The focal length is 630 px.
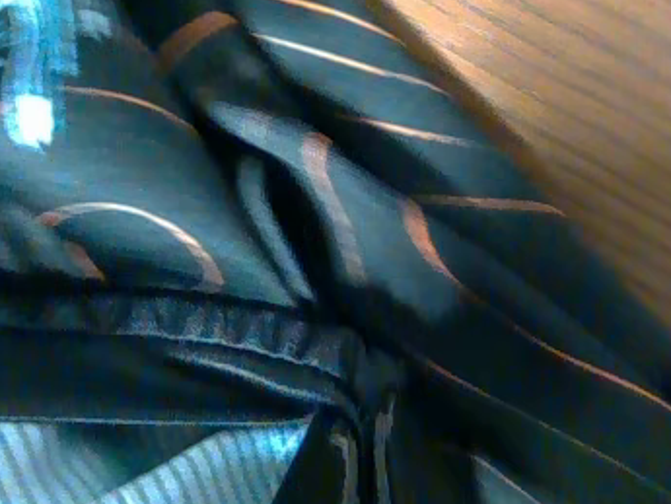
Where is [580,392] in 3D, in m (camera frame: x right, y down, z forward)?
(0.038, 0.022, 0.097)

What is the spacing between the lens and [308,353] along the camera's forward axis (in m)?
0.097

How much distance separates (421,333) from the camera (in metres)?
0.100

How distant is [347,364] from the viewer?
0.097 metres

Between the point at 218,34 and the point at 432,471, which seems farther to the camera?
the point at 218,34

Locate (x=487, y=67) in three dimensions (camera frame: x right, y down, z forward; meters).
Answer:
(0.026, -0.031, 0.104)

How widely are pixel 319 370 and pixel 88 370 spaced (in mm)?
35

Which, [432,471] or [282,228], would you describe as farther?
[282,228]

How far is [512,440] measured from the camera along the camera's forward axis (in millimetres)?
97

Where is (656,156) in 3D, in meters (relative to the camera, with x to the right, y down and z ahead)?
(0.053, -0.016, 0.101)

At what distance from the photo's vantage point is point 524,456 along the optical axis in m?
0.097

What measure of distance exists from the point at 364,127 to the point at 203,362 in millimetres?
46

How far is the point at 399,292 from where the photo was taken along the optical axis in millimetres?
100

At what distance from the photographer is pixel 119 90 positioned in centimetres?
9.5

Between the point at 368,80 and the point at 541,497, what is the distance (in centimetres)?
7.1

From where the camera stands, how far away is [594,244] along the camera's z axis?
0.106m

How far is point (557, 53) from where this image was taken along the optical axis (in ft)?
0.331

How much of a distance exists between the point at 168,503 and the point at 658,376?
0.263ft

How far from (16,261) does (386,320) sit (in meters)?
0.060

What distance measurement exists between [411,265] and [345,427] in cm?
2.9
